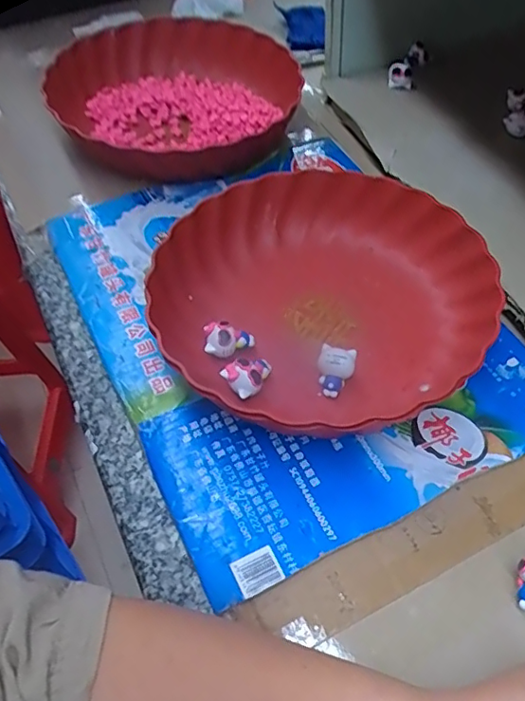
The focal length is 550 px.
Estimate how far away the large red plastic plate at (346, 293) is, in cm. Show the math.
Edge pixels: (146, 302), (503, 302)
Real span ≈ 26.9 cm
Apparent span = 503 - 146 = 357 px
Distance = focal length * real span / apparent span = 550 * 26.9 / 357 = 41.4 cm
